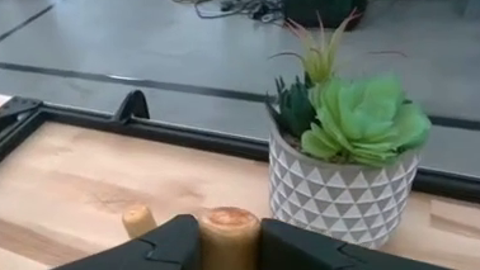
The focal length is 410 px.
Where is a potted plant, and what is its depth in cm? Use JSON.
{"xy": [348, 126], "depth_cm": 32.3}
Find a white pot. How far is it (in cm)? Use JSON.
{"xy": [343, 200], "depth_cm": 34.2}
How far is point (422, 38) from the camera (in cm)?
241.1
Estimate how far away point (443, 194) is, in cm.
44.9
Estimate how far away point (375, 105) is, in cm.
32.4
